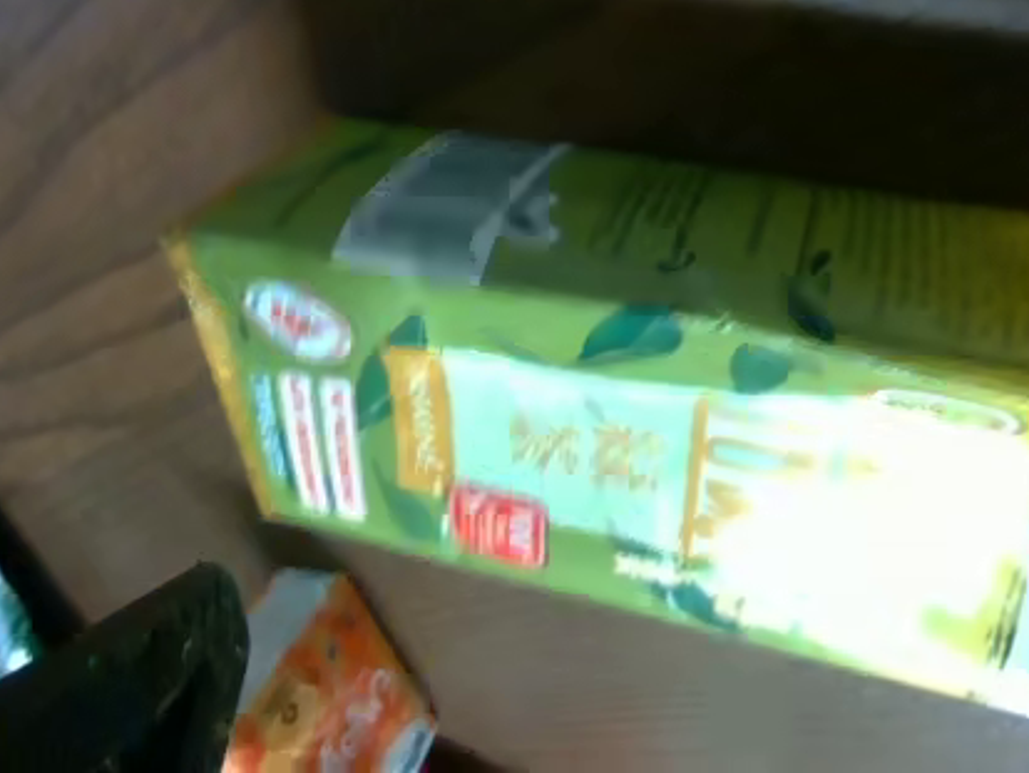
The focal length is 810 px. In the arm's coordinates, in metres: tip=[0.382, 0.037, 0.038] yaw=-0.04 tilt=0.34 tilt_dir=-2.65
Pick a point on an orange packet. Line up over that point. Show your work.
Orange packet: pixel (334, 714)
Going straight down, the gripper lands at: (647, 543)
Gap right in the image ≈ -0.085 m
Gap up in the image ≈ -0.113 m
Image right, in the arm's axes = (cos(yaw), sin(yaw)) = (cos(-0.04), sin(-0.04)) = (0.999, -0.040)
Image up, in the arm's axes = (-sin(yaw), cos(yaw)) = (0.040, 0.999)
Move = gap right × image right + gap up × image up = -0.085 × (0.999, -0.040) + (-0.113) × (0.040, 0.999) = (-0.089, -0.109) m
New position = tip + move = (0.382, 0.037) + (-0.089, -0.109) = (0.293, -0.072) m
Distance to move = √((-0.089)² + (-0.109)²) = 0.141 m
Lined up before moving (within 0.02 m)? 0.141 ≥ 0.02, so no
